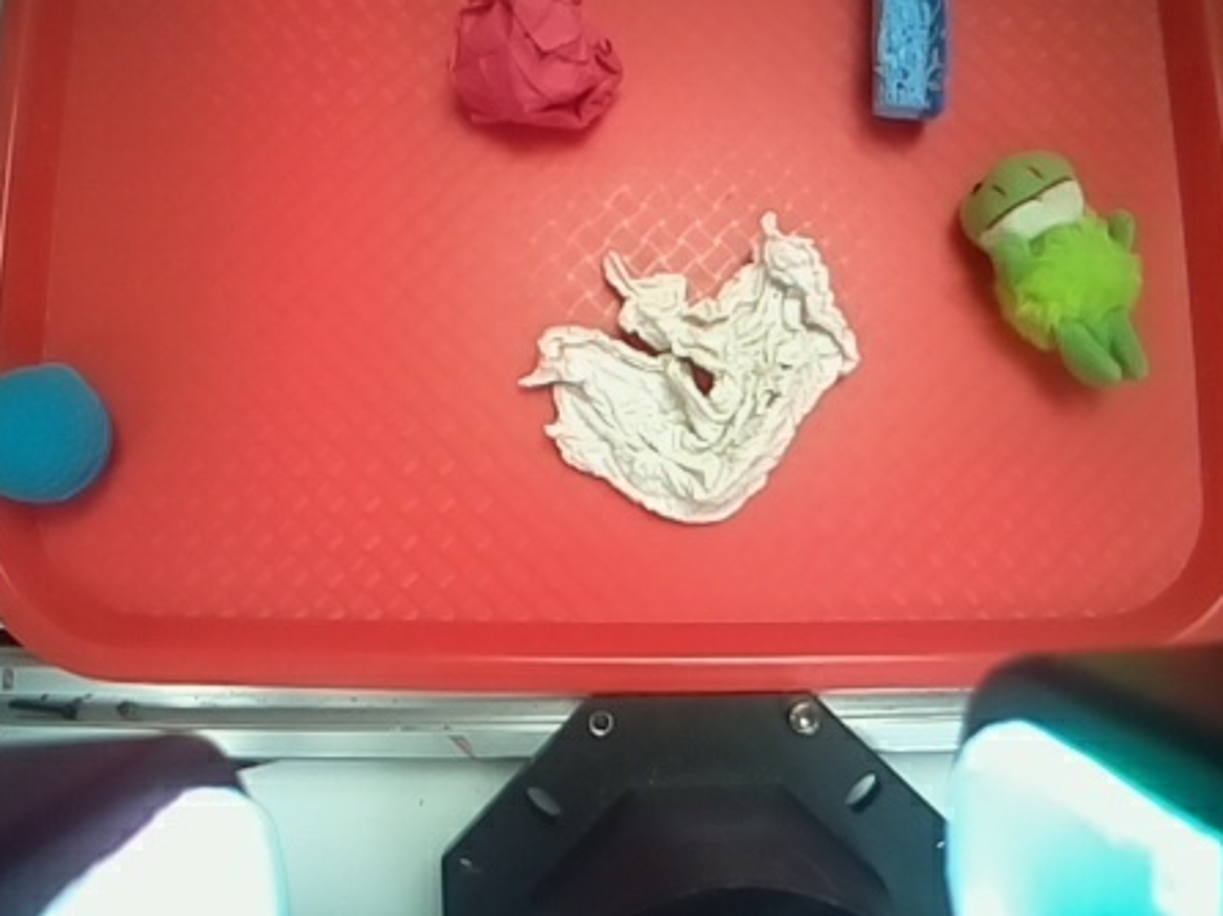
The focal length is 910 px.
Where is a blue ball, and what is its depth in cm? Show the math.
Location: (42, 437)
Endpoints: (31, 366), (46, 502)
Size in pixels = sqrt((46 - 31)^2 + (502 - 366)^2) = 137 px
Real size: about 3.9 cm
Distance = focal length * real size / size in pixels = 910 * 3.9 / 137 = 25.9 cm
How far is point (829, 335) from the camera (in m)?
0.27
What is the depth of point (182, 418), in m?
0.28
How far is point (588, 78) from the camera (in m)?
0.26
